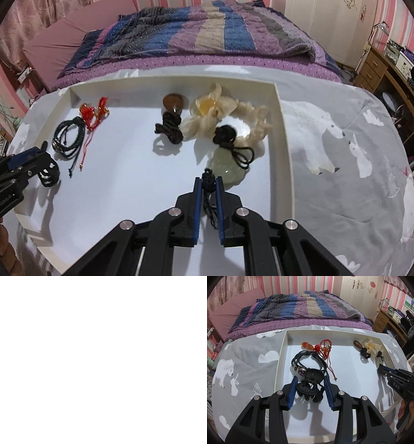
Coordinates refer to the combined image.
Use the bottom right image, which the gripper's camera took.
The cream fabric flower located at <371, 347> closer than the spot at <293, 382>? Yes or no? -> no
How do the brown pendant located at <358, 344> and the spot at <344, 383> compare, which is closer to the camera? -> the spot at <344, 383>
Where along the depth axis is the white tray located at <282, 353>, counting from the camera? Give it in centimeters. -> ~16.0 centimeters
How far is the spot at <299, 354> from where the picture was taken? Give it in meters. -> ~0.178 meters
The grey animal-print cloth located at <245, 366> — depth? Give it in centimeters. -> ~16.4 centimeters
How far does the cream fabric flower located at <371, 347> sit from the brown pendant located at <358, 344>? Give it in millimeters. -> ~49 millimeters
